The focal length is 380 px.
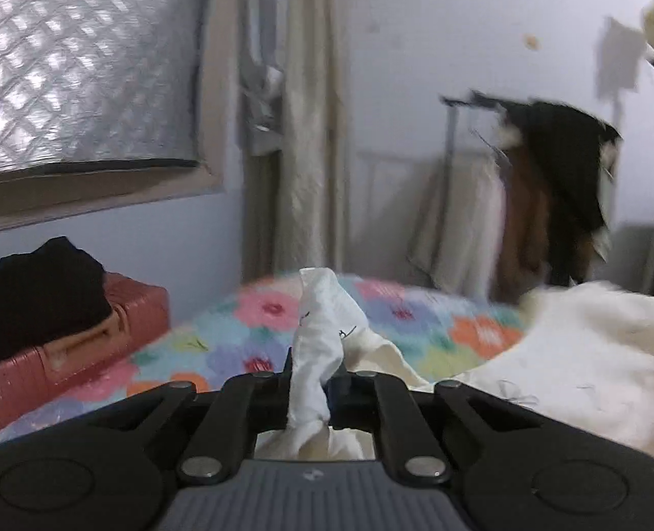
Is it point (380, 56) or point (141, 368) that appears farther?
point (380, 56)

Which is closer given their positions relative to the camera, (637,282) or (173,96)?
(173,96)

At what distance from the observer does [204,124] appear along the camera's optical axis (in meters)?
1.09

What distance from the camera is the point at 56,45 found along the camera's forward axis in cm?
51.0

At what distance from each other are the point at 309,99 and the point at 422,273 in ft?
2.25

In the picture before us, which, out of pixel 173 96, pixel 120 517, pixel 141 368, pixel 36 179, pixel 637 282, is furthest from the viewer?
pixel 637 282

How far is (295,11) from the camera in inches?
42.20

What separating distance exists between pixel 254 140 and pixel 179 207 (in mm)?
379

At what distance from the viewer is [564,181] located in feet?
3.16

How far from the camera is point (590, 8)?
1007mm

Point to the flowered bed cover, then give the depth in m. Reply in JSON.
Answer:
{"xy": [409, 325], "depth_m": 0.734}

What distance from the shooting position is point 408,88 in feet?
4.48

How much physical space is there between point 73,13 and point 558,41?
1577mm

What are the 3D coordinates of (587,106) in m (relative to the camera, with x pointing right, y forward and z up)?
(1.014, 1.143, 0.619)

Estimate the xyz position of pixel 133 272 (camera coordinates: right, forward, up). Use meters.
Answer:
(-0.516, 0.941, -0.017)

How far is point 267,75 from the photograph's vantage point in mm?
1117

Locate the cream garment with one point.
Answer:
[603, 361]

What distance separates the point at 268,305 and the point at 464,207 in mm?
663

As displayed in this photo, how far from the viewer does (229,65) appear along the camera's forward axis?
3.740 feet
